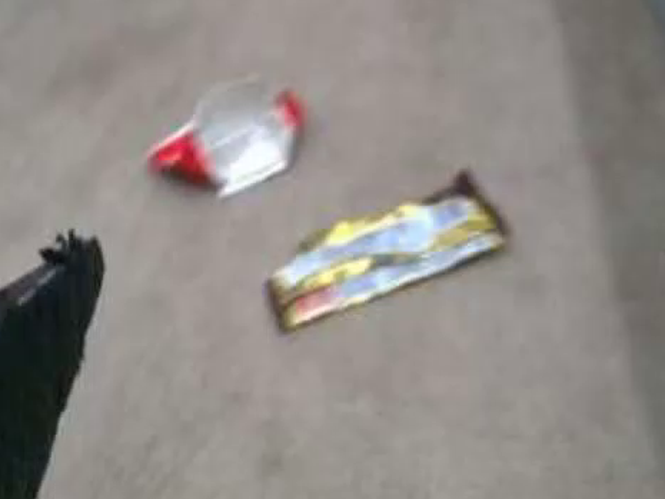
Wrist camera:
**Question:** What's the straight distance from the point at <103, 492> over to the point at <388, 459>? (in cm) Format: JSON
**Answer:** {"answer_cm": 19.3}

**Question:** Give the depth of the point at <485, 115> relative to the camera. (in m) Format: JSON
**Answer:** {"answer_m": 0.749}

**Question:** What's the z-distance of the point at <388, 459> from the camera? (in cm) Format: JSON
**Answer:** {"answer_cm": 47.3}

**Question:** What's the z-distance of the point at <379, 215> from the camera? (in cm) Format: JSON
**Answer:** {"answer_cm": 64.5}

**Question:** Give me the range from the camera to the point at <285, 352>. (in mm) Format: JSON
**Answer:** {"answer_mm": 542}

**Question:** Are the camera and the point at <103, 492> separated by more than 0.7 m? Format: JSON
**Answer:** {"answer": false}

